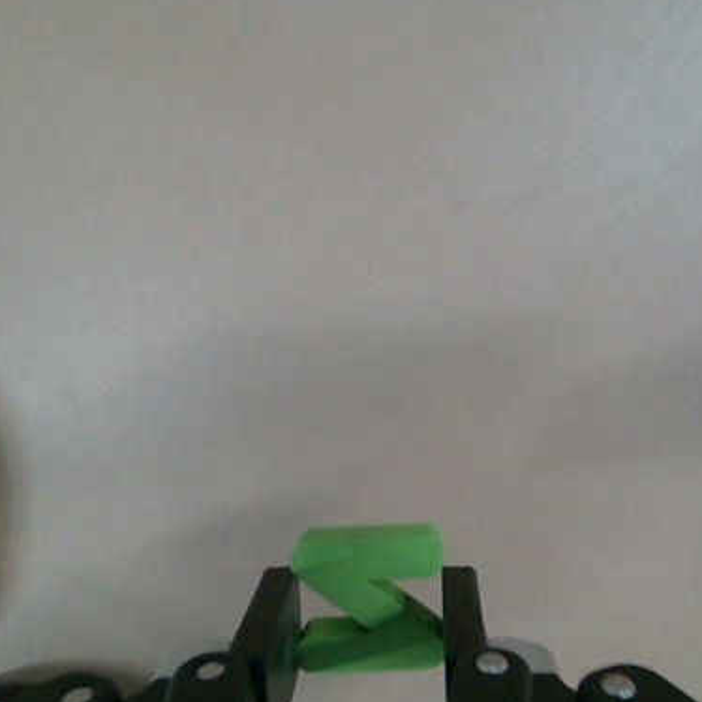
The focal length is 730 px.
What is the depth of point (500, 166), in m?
0.24
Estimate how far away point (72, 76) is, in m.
0.26
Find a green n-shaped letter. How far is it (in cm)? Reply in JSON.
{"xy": [351, 565], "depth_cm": 15.5}
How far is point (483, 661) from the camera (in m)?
0.12
